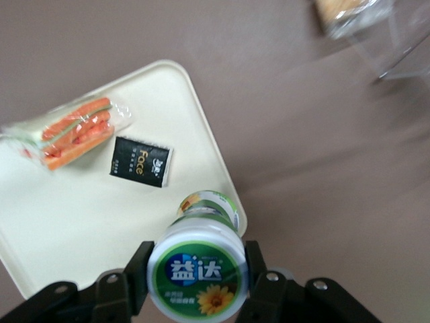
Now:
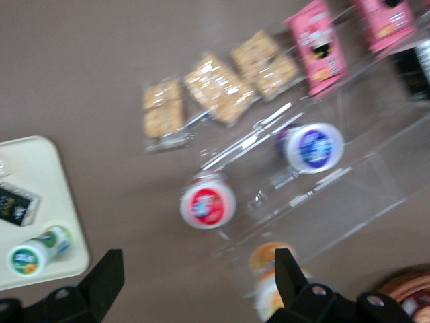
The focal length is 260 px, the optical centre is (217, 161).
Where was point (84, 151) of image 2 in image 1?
[225, 72]
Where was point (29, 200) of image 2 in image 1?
[167, 149]
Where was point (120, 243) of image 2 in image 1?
[284, 193]
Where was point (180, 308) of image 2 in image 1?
[371, 269]
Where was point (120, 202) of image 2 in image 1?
[280, 135]
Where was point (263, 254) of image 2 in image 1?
out of view
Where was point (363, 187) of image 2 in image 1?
out of view
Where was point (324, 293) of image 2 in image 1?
on the gripper
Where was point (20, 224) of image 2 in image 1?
[160, 183]
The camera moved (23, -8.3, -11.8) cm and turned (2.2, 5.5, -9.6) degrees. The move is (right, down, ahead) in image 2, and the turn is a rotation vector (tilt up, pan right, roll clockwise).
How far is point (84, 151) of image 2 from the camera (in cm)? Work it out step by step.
Match in image 1: (225, 72)
Lens distortion: small
Corrected for the turn = (225, 72) rotated by (-2.2, -5.5, 9.6) degrees = (214, 84)
Parallax in x = 214 − 84 = 130 px
Pixels from centre = 214 − 217 = -3 px
Depth = (focal length × move right − pixels from centre × move ahead) ÷ parallax = (260 × 23 − (-3) × (-11.8)) ÷ 130 = (5980 − 35.4) ÷ 130 = 5944.6 ÷ 130 = 45.7 cm
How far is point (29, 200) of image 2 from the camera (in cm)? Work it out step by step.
Match in image 1: (167, 149)
Lens distortion: small
Corrected for the turn = (167, 149) rotated by (-2.2, -5.5, 9.6) degrees = (143, 148)
Parallax in x = 143 − 29 = 114 px
Pixels from centre = 143 − 217 = -74 px
Depth = (focal length × move right − pixels from centre × move ahead) ÷ parallax = (260 × 23 − (-74) × (-11.8)) ÷ 114 = (5980 − 873.2) ÷ 114 = 5106.8 ÷ 114 = 44.8 cm
